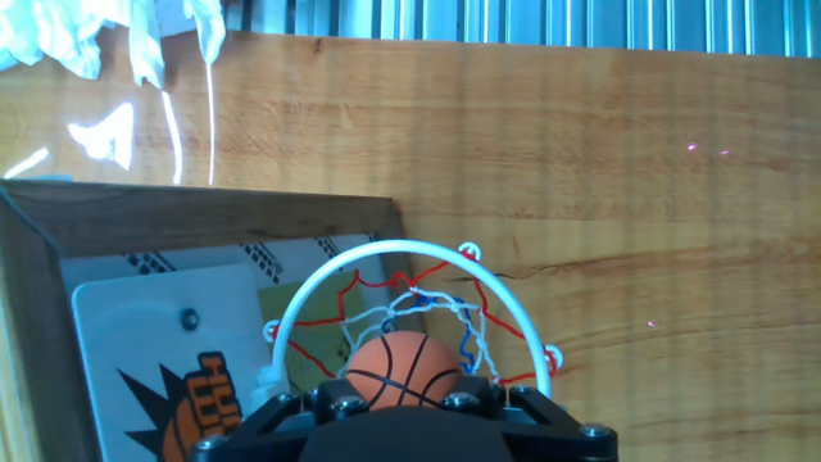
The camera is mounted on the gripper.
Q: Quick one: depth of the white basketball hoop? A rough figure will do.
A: 12 in
